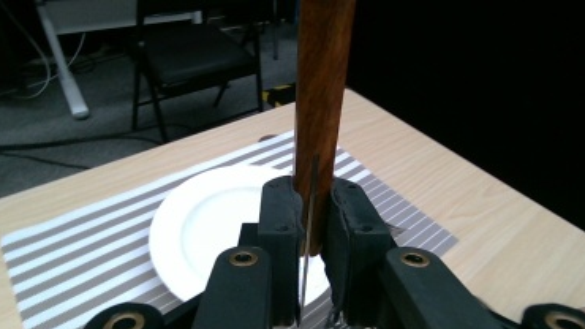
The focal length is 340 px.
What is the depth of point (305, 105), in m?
0.08
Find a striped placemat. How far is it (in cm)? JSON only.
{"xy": [78, 260], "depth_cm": 36.7}
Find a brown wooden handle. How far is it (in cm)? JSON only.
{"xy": [321, 60], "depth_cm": 7.3}
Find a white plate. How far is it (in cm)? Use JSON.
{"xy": [206, 209], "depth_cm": 40.9}
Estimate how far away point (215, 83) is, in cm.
121.5
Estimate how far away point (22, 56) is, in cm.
189.1
